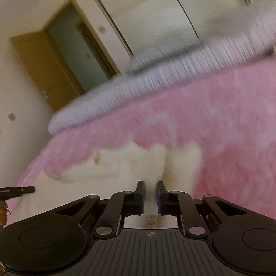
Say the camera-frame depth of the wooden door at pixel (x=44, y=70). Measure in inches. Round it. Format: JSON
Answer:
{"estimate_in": 70}
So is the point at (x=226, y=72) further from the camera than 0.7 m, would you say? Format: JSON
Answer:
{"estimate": false}
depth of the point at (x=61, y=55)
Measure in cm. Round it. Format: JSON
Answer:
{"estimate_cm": 209}
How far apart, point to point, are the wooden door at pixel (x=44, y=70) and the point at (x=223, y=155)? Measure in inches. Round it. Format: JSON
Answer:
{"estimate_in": 91}
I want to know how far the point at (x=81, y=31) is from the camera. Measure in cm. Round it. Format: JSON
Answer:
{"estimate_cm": 220}
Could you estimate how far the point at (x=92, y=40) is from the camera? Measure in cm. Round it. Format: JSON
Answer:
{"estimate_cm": 227}
